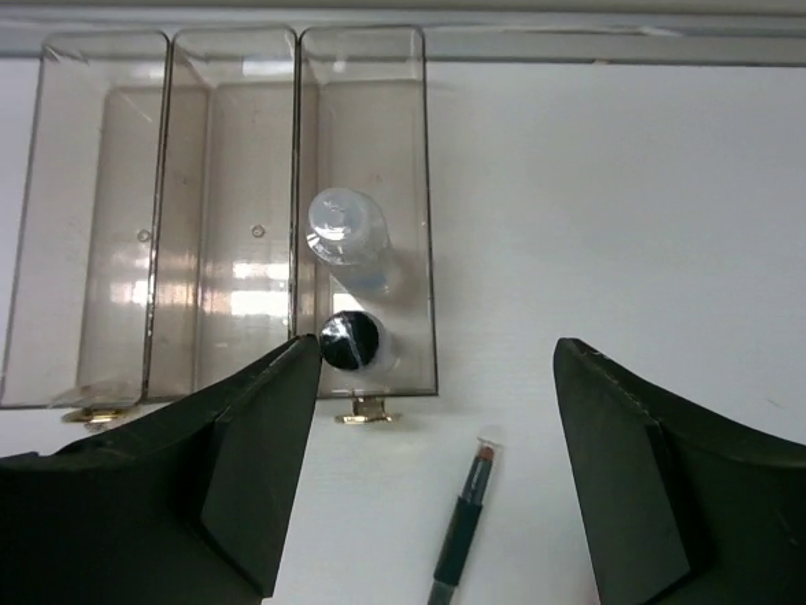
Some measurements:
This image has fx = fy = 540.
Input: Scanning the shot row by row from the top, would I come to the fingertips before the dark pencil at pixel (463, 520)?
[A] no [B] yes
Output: B
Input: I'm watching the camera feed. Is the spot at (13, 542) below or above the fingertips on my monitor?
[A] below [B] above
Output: A
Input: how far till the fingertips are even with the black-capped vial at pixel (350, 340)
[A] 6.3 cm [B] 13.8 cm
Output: A
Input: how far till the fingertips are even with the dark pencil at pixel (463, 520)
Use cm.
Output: 1.7 cm.
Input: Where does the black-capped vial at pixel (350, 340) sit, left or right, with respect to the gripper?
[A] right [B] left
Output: B
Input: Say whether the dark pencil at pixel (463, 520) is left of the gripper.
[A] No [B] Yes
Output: A
